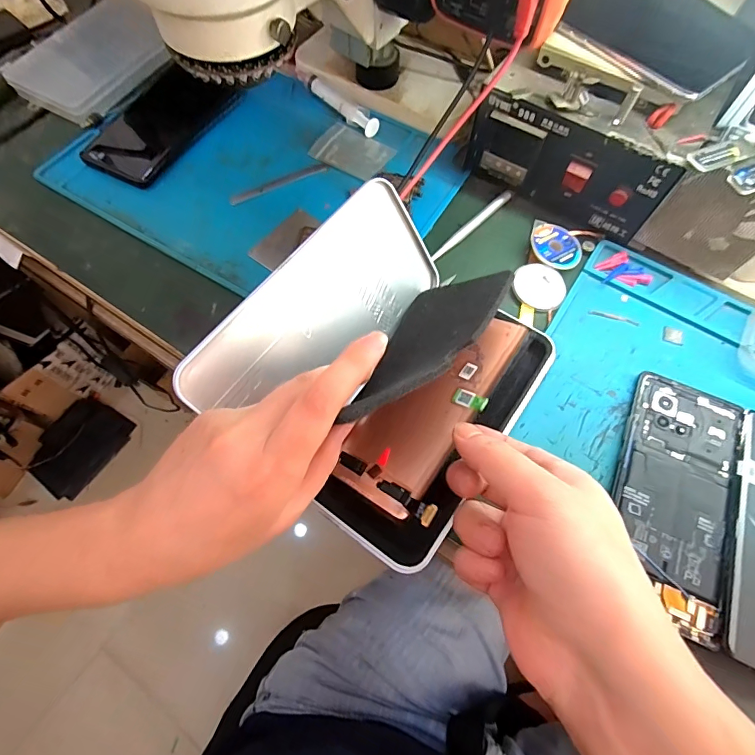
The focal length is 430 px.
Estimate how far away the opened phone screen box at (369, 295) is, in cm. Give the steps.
Edges: (224, 319), (447, 536)
Real size parallel to the image plane ≈ 20.0 cm
Size in the image = √((447 − 224)² + (536 − 319)²) = 311 px
Distance = focal length × real size / size in the image = 430 × 20.0 / 311 = 27.7 cm
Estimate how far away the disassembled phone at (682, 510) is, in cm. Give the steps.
Edges: (682, 384), (682, 636)
Real size parallel to the image plane ≈ 16.7 cm
Size in the image = 636 − 384 = 252 px
Distance = focal length × real size / size in the image = 430 × 16.7 / 252 = 28.5 cm
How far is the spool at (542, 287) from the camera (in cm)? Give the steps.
Edges: (512, 287), (566, 288)
Real size parallel to the image plane ≈ 4.5 cm
Size in the image = √((566 − 512)² + (288 − 287)²) = 54 px
Distance = focal length × real size / size in the image = 430 × 4.5 / 54 = 35.8 cm
